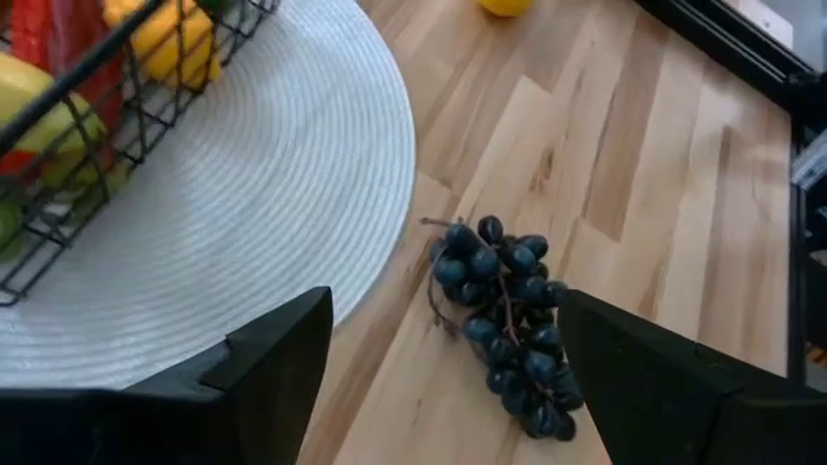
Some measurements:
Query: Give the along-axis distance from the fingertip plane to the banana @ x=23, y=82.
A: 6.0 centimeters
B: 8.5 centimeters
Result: B: 8.5 centimeters
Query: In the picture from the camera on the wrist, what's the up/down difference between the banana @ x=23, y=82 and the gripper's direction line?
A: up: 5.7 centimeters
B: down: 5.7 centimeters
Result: A: up: 5.7 centimeters
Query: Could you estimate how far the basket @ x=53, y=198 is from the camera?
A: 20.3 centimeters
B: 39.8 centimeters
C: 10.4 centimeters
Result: A: 20.3 centimeters
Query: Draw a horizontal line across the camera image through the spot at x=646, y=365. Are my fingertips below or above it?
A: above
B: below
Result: A: above
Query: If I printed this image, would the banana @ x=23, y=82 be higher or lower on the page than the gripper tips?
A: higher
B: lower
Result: A: higher
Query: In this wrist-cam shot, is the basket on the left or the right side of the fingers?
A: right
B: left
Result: B: left
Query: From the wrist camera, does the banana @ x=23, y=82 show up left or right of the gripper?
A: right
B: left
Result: B: left
